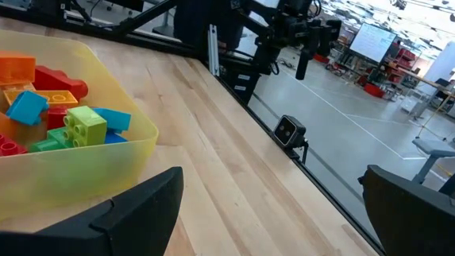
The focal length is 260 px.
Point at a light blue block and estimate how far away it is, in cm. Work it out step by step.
Position in the image: (29, 104)
Edge pixels: (20, 122), (37, 93)
Apparent size = √((37 − 20)² + (122 − 93)²) = 34 px
True size ≈ 3.1 cm
Depth = focal length × true size ÷ apparent size = 260 × 3.1 ÷ 34 = 23.7 cm
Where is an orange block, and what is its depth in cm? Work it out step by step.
Position in the image: (13, 64)
Edge pixels: (13, 52), (13, 83)
Apparent size = 83 − 52 = 31 px
True size ≈ 3.5 cm
Depth = focal length × true size ÷ apparent size = 260 × 3.5 ÷ 31 = 29.4 cm
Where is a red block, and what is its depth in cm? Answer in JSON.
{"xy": [51, 79], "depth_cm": 32.8}
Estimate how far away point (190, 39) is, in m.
0.78
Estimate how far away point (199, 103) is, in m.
0.51
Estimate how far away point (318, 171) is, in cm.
215.0
